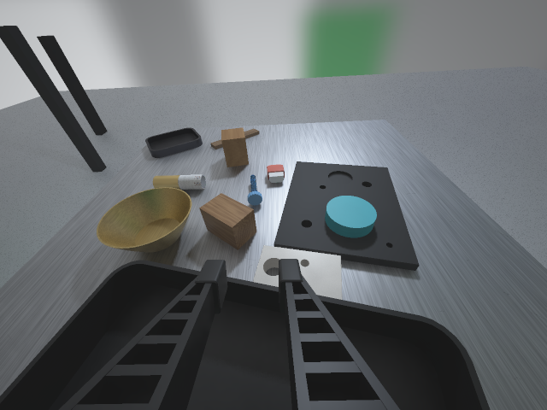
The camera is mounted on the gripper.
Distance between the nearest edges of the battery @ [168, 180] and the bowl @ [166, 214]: 42 millimetres
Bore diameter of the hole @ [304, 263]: 8 millimetres
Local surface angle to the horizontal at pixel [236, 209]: 0°
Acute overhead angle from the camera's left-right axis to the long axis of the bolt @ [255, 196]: 83°
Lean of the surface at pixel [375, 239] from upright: 90°
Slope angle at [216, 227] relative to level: 90°
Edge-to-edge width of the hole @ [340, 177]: 34 millimetres
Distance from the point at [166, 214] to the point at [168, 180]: 61 millimetres
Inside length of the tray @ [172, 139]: 89 millimetres
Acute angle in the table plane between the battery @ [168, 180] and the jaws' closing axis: 2°
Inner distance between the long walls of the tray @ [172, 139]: 72 millimetres
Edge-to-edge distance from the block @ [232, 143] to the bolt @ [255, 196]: 54 millimetres
